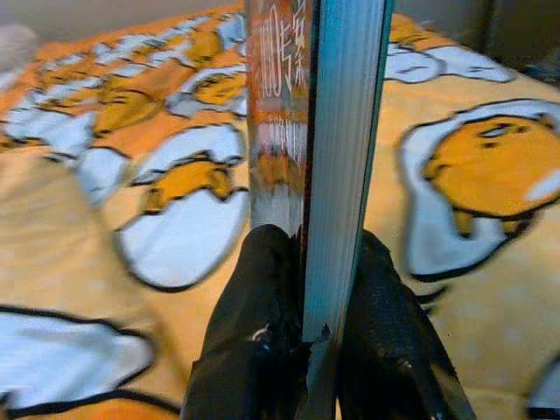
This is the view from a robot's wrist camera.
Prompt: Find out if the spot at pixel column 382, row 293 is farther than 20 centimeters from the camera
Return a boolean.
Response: False

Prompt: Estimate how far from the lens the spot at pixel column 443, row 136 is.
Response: Approximately 35.2 centimeters.

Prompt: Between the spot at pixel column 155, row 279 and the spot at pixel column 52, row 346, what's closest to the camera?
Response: The spot at pixel column 52, row 346.

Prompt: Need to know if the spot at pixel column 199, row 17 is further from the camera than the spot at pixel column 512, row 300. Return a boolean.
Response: True

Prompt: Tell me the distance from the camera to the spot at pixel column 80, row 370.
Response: Approximately 21.0 centimeters.

